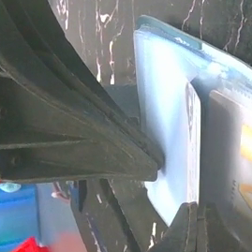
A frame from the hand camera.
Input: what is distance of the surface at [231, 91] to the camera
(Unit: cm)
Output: 14.2 cm or so.
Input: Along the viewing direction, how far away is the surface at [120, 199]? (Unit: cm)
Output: It's roughly 32.5 cm from the lens.
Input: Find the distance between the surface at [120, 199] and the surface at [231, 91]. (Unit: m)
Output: That's roughly 0.200 m.
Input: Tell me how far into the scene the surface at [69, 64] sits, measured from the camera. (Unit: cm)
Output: 20.3 cm, roughly.
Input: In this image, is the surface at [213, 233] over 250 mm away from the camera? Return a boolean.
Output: false
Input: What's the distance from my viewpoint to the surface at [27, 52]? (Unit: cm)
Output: Close to 18.9 cm.
